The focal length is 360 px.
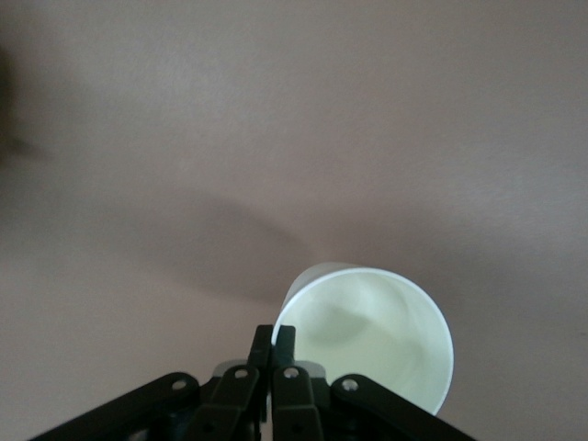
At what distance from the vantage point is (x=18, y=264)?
0.287 metres

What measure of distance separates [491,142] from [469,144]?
0.016 m

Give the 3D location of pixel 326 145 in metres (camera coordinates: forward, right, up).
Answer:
(0.263, 0.022, 0.058)

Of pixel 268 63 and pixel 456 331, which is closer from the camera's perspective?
pixel 268 63

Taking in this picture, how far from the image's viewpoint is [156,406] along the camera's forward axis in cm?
10.1

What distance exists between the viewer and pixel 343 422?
0.351 ft

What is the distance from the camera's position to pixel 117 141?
267mm

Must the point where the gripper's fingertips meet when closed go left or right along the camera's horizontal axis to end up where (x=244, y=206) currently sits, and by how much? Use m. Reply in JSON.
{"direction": "left", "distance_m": 0.029}

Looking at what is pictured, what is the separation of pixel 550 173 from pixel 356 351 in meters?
0.195

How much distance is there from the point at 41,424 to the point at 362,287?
31.1 cm

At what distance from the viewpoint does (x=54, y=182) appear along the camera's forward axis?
27.4 cm

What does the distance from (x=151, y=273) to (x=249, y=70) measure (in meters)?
0.174

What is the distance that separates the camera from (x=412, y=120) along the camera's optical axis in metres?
0.257

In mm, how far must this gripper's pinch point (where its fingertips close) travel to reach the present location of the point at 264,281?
121

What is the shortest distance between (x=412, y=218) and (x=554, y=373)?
0.177 metres

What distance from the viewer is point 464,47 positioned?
0.247 m

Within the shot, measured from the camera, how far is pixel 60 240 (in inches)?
11.11

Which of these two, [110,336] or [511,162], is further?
[110,336]

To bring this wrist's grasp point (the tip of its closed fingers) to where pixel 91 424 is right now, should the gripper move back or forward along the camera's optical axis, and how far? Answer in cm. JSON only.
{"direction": "back", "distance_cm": 7.1}

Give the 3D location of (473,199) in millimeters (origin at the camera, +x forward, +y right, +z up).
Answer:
(266, 133, 19)

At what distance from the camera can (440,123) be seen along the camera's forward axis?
257mm

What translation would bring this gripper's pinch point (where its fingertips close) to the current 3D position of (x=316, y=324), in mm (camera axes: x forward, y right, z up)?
(76, 24, -5)

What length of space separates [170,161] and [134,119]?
0.040 meters

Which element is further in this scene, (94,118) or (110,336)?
(110,336)

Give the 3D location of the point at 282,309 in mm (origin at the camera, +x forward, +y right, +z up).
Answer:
(161, -7, -38)
